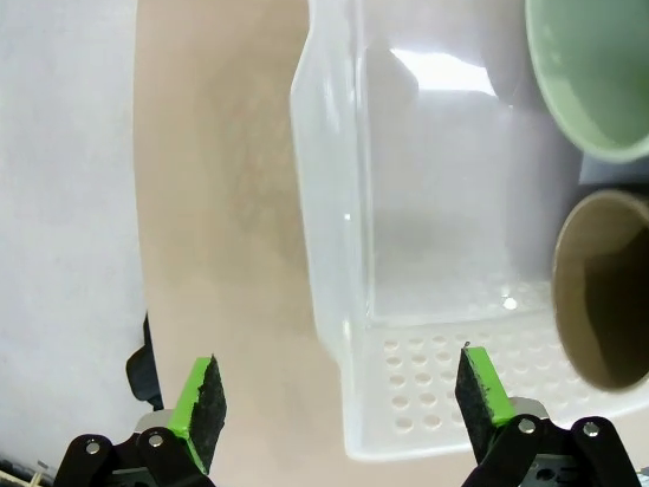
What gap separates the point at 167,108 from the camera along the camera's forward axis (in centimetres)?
16.7

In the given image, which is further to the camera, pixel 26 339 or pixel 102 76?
pixel 26 339

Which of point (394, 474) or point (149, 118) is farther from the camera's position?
point (394, 474)

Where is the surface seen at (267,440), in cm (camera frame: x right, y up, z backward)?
(-3.8, -13.3, -26.7)

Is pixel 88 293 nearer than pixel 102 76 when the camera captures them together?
No

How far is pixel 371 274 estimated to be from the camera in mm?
206

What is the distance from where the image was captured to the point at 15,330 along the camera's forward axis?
1489 millimetres

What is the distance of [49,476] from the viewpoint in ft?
7.085

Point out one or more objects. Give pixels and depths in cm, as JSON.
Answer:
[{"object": "mint cup", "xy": [612, 45], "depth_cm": 14.7}]

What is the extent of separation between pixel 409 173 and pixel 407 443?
0.404 feet

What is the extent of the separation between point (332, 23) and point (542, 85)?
92 millimetres

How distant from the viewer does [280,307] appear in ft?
0.705

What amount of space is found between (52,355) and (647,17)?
202.0cm

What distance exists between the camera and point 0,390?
1.722 m

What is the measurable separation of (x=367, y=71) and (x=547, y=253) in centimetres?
12.9

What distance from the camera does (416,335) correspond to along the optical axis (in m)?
0.218

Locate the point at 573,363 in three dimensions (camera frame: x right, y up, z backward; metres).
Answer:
(0.125, -0.061, -0.184)

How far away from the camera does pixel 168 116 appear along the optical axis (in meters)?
0.169
